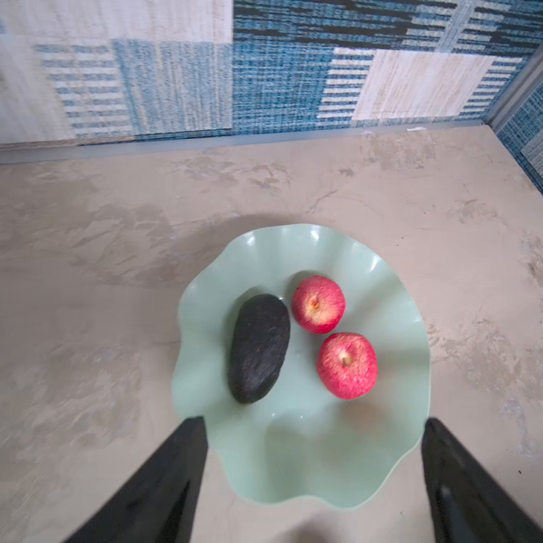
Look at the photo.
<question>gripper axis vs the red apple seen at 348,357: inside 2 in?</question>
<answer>No.</answer>
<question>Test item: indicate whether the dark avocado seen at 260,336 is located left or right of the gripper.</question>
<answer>I'd say left.</answer>
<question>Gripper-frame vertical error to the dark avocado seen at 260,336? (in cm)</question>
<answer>The up/down offset of the dark avocado seen at 260,336 from the tool axis, in gripper coordinates, is 9 cm down.</answer>
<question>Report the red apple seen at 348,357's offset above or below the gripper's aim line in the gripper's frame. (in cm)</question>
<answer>For the arm to point straight at the red apple seen at 348,357, its up/down shift in gripper coordinates is 11 cm down.</answer>
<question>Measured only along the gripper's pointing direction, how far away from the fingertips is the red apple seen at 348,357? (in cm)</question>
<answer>It's 15 cm.</answer>
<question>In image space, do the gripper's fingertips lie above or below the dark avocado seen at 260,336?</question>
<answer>In the image, the gripper's fingertips are below the dark avocado seen at 260,336.</answer>
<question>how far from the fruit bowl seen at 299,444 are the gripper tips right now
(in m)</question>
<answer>The fingertips are 0.20 m from the fruit bowl seen at 299,444.</answer>
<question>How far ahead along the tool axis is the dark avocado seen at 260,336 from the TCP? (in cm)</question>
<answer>15 cm forward.</answer>
